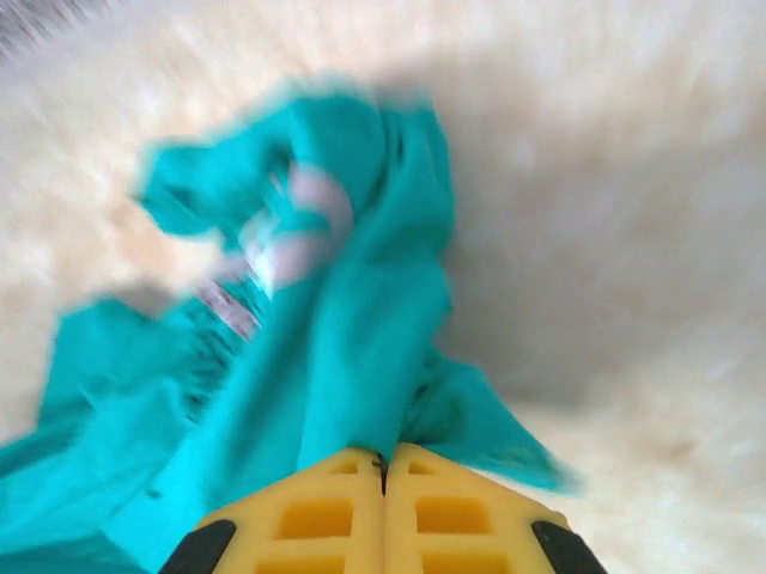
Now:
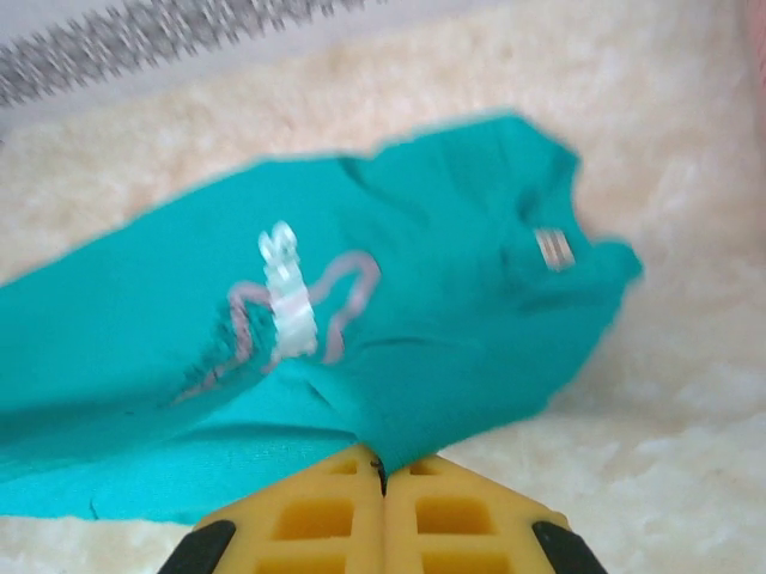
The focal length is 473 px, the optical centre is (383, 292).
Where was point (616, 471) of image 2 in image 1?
out of view
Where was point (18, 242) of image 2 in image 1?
[8, 254]
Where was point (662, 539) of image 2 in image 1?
out of view
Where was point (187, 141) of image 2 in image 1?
[174, 105]
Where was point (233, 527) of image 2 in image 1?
on the gripper
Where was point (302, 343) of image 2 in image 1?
hidden
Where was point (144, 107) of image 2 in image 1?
[123, 56]
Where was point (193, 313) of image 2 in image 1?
[191, 394]
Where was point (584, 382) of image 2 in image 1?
out of view
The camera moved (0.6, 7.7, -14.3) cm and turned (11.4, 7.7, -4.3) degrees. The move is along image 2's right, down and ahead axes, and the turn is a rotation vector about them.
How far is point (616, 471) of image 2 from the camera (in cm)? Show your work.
In image 1: out of view, so can't triangulate
Depth ≈ 23.8 cm
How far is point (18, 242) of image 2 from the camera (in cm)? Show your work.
In image 1: (8, 254)
Lens distortion: small
With the camera's turn undone = (8, 254) rotated by (-11.4, -7.7, 4.3) degrees = (-106, 315)
Disparity in x = -106 - 18 = -124 px
Pixels from centre = -106 - 383 = -489 px
Depth = (focal length · move right - pixels from centre · move ahead) / disparity = (473 · 0.6 - (-489) · (-14.3)) / (-124) = (283.8 - 6992.7) / (-124) = -6708.9 / (-124) = 54.1 cm
